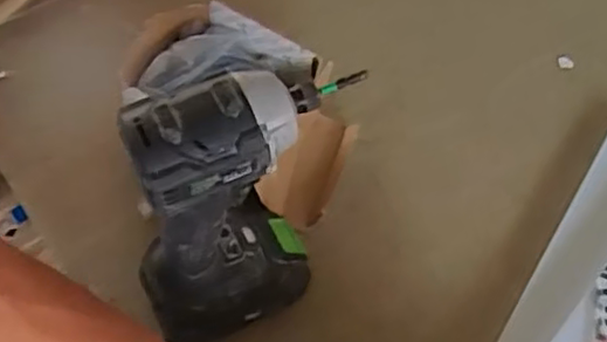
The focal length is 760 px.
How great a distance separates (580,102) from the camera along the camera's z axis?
0.74 m

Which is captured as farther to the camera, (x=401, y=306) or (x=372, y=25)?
(x=372, y=25)

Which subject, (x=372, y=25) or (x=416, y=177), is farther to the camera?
(x=372, y=25)

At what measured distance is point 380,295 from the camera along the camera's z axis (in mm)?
617

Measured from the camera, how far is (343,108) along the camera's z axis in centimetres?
71.1

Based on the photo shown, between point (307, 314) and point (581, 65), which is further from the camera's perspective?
point (581, 65)

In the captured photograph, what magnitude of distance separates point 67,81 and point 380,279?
0.34 metres

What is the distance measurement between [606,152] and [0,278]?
525 millimetres

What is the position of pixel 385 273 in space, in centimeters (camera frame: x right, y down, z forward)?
(6.6, 8.2, 62.9)

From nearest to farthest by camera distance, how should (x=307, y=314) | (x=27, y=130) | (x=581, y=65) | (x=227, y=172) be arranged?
(x=227, y=172) < (x=307, y=314) < (x=27, y=130) < (x=581, y=65)

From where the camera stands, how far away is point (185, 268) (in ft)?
1.76

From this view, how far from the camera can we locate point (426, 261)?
641 mm

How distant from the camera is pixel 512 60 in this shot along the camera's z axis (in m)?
0.77

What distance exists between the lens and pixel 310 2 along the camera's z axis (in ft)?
2.60

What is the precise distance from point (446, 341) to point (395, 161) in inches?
6.76

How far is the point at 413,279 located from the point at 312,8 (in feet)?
1.03

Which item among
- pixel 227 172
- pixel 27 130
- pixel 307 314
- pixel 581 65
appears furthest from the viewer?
pixel 581 65

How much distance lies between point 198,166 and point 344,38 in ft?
1.30

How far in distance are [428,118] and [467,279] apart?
0.563 ft

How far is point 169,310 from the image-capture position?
21.90 inches

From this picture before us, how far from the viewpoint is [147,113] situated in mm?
425

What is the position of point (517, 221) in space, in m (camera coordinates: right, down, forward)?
(0.181, 0.042, 0.657)

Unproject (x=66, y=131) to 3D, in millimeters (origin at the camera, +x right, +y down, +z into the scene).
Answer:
(-209, -35, 665)
